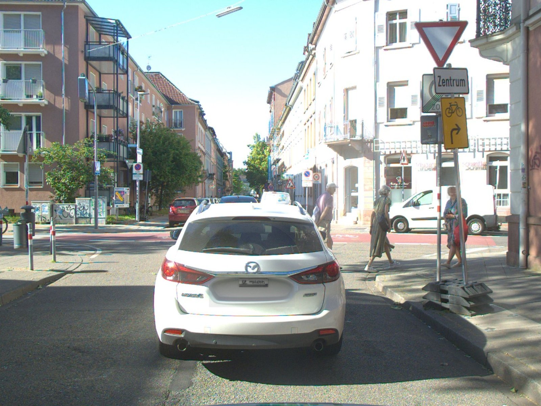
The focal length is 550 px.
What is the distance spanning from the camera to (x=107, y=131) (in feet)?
126

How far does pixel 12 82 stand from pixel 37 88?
4.36 ft

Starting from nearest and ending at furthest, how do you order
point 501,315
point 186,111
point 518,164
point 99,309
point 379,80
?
point 501,315
point 99,309
point 518,164
point 379,80
point 186,111

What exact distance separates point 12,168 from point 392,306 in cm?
2984

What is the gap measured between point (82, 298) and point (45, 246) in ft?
27.2

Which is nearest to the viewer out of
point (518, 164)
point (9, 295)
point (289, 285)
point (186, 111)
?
point (289, 285)

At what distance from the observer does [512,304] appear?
7.05 m

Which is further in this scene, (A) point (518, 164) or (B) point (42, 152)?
(B) point (42, 152)

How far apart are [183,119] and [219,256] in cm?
6485

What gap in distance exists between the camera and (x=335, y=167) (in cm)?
3066

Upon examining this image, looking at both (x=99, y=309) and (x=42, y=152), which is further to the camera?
(x=42, y=152)

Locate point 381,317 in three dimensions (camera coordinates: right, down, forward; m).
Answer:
(1.45, 1.43, 7.17)

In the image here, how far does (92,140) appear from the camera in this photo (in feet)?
109

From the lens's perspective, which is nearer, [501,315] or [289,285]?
[289,285]

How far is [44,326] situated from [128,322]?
3.30 ft

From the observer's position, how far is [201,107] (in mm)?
77980

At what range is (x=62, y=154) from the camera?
92.5ft

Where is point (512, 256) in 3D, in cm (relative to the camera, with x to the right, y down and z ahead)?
(460, 96, 1036)

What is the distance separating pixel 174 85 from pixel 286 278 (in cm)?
6997

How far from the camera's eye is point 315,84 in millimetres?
41590

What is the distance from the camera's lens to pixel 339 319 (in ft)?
14.9

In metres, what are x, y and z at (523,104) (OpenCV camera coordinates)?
(4.62, -1.72, 9.96)

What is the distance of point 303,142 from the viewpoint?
4967cm
